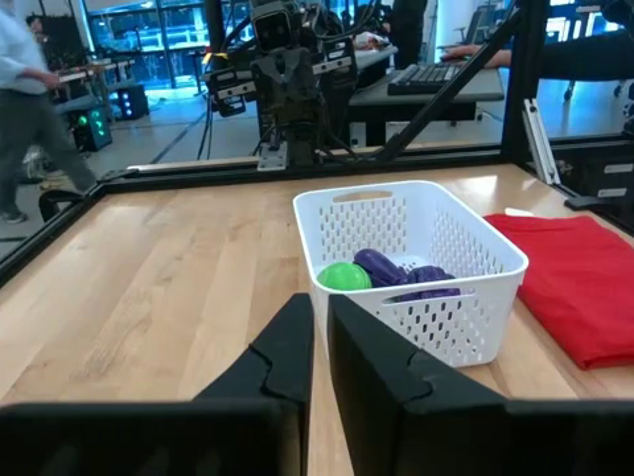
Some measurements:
Straight-line distance, the surface at x=126, y=369 to the surface at x=181, y=61: 4490 mm.
The distance from the camera to the surface at x=181, y=61 comes out to 4225 mm.
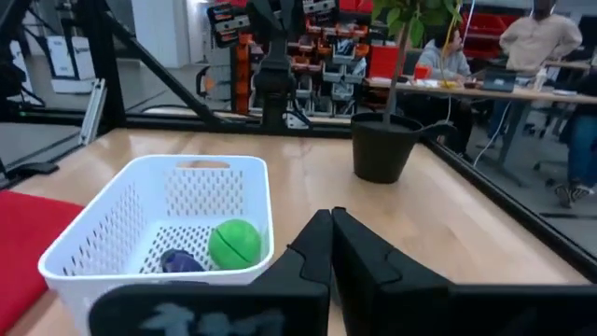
Straight-line distance, the surface at x=41, y=318 to the surface at x=351, y=99: 2092 mm.
The distance from the camera to the surface at x=222, y=90 comes out to 2717 mm.
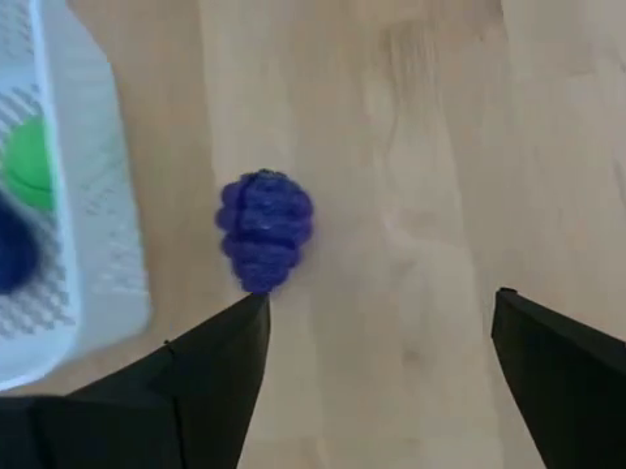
Straight-line distance, the surface at x=621, y=407 to the surface at x=481, y=82: 228 mm.
The distance from the camera to the surface at x=507, y=327 comes out to 93 mm.
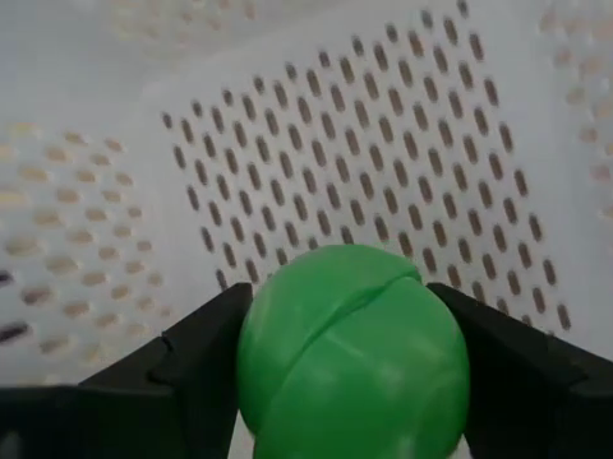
Straight-line distance, the surface at x=385, y=300 to the surface at x=184, y=319: 40 mm.
The distance from the camera to the surface at x=185, y=323 comes out to 81 mm.
